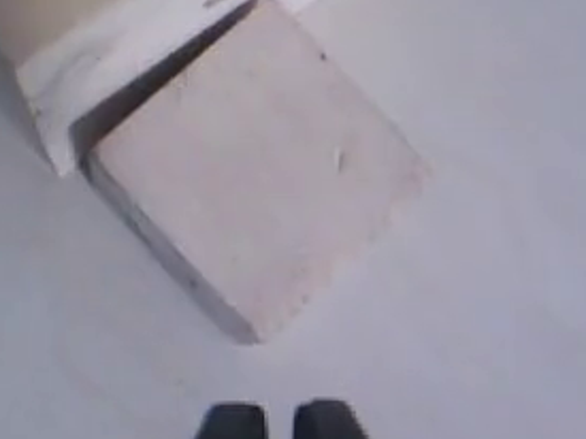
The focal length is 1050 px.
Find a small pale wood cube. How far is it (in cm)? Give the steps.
Pixel: (258, 171)
Endpoints: (172, 82), (342, 264)
Size in pixels = sqrt((342 - 172)^2 + (264 - 82)^2) = 249 px
True size ≈ 3.8 cm
Distance from the camera = focal length * true size / size in pixels = 1050 * 3.8 / 249 = 16.0 cm
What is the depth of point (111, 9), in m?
0.12
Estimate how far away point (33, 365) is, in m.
0.19
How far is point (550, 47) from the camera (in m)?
0.21
